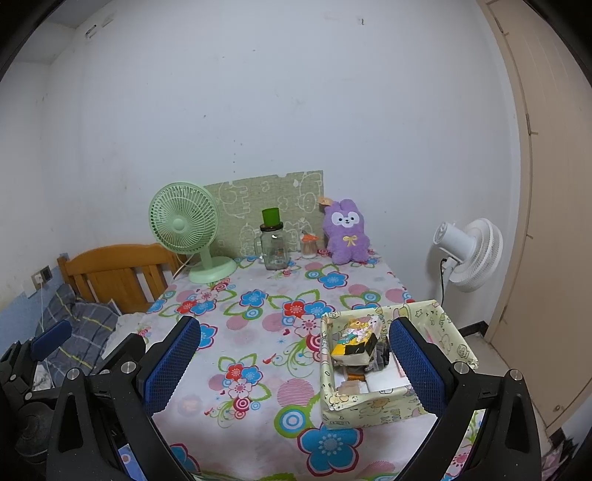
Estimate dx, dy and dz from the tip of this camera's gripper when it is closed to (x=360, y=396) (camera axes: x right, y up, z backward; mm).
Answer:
(67, -109, -65)

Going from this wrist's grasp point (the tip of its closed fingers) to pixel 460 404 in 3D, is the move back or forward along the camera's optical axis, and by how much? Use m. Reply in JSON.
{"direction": "back", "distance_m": 0.083}

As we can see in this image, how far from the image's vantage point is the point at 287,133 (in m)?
0.685

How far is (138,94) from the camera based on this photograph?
0.576 metres

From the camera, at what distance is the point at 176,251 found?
0.619m

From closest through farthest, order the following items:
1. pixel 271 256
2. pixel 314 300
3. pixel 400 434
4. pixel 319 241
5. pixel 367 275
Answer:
pixel 400 434 → pixel 314 300 → pixel 367 275 → pixel 271 256 → pixel 319 241

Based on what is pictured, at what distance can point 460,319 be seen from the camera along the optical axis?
1.016m

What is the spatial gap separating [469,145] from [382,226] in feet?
1.831

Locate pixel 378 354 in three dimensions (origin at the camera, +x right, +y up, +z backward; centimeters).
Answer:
(11.2, -13.4, -26.8)

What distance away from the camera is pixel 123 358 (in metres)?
0.095

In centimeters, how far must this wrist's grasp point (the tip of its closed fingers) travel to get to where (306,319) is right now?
36.3

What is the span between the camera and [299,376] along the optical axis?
337mm

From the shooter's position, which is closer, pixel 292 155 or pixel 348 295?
pixel 348 295

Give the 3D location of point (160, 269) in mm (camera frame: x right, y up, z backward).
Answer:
(-565, -66, -850)

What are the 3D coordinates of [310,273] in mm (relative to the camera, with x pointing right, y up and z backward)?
(47, -59, -666)

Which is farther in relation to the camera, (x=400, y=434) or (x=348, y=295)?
(x=348, y=295)

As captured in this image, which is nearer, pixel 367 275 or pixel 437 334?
pixel 437 334

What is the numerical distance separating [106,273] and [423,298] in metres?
1.531

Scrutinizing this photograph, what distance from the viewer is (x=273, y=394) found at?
308mm

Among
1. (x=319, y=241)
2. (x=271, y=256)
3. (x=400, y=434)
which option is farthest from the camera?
(x=319, y=241)

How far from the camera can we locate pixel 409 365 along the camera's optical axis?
8.5cm

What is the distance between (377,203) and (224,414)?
777mm

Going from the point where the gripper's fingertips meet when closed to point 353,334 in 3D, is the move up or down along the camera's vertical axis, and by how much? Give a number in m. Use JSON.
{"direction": "down", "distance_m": 0.074}

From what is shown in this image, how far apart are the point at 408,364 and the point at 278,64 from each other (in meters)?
0.864

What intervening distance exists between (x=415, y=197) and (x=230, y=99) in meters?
0.761

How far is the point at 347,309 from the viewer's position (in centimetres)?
48.9

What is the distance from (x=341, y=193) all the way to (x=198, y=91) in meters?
0.643
